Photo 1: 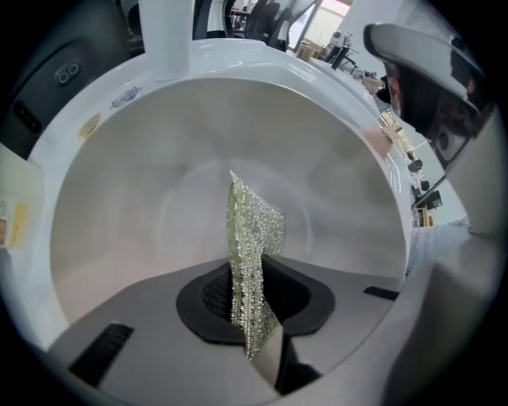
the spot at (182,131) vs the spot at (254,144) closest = spot at (182,131)
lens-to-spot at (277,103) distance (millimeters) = 122
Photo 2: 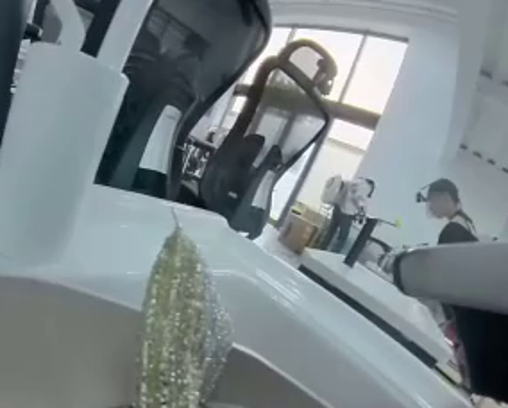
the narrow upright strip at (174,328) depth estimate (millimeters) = 70
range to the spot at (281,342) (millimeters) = 222
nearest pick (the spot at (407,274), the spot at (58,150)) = spot at (58,150)
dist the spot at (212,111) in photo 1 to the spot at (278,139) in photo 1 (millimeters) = 92
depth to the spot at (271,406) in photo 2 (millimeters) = 113
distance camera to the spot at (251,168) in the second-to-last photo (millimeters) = 164
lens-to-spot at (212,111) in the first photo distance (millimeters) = 124
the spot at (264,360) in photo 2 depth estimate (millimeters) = 129
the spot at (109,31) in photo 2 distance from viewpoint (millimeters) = 128
